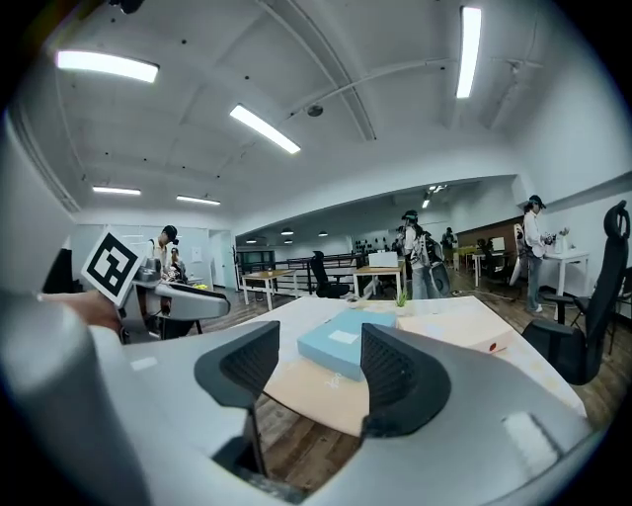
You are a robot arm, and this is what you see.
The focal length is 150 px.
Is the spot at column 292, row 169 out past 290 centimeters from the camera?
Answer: Yes
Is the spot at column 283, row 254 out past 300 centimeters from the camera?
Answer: Yes
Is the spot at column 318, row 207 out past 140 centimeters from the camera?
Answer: Yes
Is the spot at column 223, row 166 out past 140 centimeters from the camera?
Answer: Yes
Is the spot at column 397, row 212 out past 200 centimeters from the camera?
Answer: Yes
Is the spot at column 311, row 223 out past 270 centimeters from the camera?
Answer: Yes
